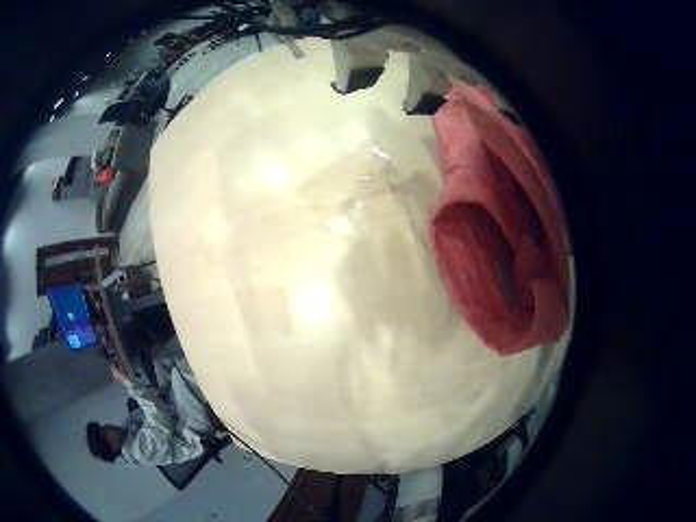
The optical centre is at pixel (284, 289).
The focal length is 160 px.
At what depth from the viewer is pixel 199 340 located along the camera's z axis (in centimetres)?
24.0

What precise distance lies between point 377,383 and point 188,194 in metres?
0.326

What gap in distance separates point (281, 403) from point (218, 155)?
329 mm

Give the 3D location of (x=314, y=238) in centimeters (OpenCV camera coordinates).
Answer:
(2.5, -4.3, 13.1)

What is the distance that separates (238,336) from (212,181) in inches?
7.69

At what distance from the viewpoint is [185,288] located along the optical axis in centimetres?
22.6

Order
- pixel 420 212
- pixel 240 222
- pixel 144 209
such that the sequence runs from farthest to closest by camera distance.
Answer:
pixel 144 209
pixel 240 222
pixel 420 212

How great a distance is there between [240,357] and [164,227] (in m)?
0.249

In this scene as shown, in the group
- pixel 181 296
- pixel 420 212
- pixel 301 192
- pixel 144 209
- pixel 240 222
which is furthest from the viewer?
pixel 144 209

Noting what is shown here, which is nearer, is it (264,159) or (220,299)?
(264,159)

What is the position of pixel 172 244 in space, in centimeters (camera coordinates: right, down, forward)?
(-17.8, -7.2, 22.3)

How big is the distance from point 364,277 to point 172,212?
11.03 inches

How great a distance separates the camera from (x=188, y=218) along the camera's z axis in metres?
0.196

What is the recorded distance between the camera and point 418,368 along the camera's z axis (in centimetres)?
11.2

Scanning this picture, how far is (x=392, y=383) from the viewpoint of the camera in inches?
4.90

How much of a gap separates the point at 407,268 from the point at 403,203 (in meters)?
0.050

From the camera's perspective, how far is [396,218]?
3.93 inches

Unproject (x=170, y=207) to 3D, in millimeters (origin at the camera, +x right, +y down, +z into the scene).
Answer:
(-184, -133, 212)

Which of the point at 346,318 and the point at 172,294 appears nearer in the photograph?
the point at 346,318

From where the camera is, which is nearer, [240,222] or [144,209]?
[240,222]

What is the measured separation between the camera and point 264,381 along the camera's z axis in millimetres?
193

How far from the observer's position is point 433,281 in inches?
3.79

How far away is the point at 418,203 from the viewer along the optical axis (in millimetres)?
89
